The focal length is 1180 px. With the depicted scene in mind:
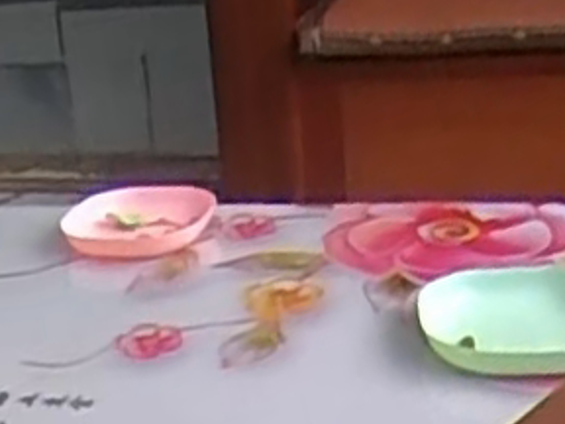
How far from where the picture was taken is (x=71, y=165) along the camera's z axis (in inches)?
114.29

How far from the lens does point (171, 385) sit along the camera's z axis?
31.17 inches

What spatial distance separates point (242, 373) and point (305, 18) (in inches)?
46.24

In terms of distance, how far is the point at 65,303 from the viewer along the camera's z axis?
3.149ft

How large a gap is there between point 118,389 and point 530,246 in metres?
0.359

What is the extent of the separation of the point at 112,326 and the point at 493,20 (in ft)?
3.855

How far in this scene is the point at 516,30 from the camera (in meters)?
1.880

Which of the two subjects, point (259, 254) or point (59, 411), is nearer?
point (59, 411)

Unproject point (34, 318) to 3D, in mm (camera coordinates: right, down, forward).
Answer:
(-202, 87, 949)

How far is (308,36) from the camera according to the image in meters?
1.919

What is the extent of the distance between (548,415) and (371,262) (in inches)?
24.65

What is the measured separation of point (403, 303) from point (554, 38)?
1096 mm

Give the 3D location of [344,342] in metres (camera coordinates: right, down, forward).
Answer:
(0.042, 0.091, 0.836)

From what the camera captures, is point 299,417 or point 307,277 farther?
point 307,277

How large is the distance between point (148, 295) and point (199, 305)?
0.051 metres

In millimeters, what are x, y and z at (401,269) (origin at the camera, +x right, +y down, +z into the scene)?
(90, 45, 929)

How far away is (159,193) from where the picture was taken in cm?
110.8

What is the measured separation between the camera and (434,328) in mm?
795

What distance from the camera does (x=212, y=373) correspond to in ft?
2.636

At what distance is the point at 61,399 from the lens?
77.1 centimetres
